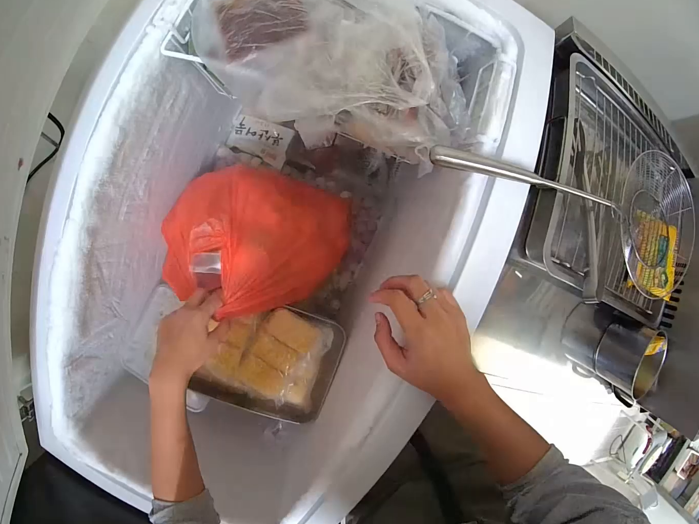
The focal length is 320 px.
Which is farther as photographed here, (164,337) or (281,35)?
(164,337)

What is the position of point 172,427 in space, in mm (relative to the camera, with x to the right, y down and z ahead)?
(-203, 201, 290)

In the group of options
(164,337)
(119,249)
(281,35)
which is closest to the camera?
(281,35)

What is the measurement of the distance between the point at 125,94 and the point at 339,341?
0.506 metres

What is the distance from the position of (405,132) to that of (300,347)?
36.6cm

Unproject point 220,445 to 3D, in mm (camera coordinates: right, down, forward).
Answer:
(-286, 434, 593)

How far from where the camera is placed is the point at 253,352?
47.2 centimetres

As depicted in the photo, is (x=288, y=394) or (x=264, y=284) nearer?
(x=264, y=284)

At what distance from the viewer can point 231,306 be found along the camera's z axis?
0.409 m

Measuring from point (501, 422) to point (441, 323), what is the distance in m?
0.156

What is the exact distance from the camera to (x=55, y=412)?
0.275 m

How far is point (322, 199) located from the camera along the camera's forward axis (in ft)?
1.594

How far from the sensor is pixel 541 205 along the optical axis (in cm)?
35.3

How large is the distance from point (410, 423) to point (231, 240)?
1.077 feet

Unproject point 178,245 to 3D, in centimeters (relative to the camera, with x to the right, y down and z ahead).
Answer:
(-25.7, -2.3, 42.5)

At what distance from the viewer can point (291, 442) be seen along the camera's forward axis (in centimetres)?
55.9

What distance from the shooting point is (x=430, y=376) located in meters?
0.281

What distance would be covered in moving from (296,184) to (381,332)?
272mm

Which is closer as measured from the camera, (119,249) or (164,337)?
(164,337)

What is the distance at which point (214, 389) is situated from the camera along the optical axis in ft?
1.585

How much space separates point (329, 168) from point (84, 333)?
2.035 feet

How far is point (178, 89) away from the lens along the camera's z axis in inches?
13.47

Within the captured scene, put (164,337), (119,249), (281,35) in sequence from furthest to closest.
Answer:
1. (119,249)
2. (164,337)
3. (281,35)
